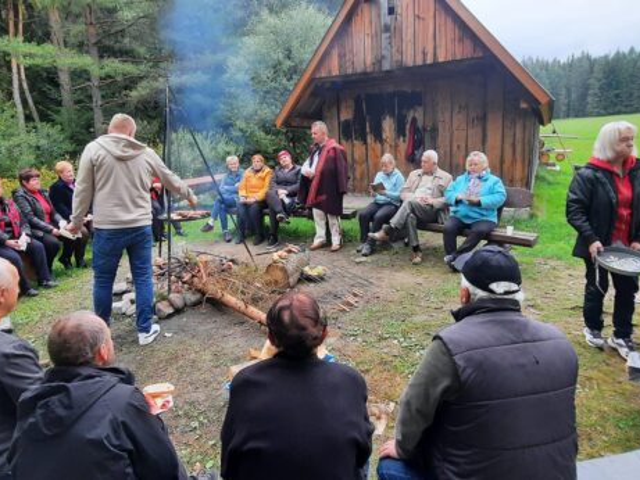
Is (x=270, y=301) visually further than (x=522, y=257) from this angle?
No

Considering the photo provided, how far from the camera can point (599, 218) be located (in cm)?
350

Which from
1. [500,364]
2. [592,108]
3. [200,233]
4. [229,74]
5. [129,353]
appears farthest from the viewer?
[592,108]

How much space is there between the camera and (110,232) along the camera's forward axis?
403cm

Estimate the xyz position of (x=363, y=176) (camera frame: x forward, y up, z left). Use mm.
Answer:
(9551, 1273, -868)

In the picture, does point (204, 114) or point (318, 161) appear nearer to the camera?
point (318, 161)

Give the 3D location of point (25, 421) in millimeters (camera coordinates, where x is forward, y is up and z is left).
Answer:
(1507, -574, 932)

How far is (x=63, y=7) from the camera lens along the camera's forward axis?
1504 cm

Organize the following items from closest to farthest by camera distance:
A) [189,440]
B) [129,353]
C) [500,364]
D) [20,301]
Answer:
[500,364]
[189,440]
[129,353]
[20,301]

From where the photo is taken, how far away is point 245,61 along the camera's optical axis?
1471 centimetres

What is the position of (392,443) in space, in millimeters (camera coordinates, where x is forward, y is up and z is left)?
(2053, -881, -313)

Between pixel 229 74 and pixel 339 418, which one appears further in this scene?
pixel 229 74

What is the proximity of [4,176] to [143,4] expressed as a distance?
23.0 feet

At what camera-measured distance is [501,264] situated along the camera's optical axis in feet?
5.84

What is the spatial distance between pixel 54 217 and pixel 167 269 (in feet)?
8.22

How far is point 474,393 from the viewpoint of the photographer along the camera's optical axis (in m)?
1.57

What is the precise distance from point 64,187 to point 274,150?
8020 millimetres

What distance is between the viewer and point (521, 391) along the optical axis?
5.14ft

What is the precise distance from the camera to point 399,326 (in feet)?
14.4

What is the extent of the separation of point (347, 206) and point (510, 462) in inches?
260

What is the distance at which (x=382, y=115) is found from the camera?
29.9 feet

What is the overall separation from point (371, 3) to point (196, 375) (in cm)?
655

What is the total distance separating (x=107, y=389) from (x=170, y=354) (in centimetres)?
269
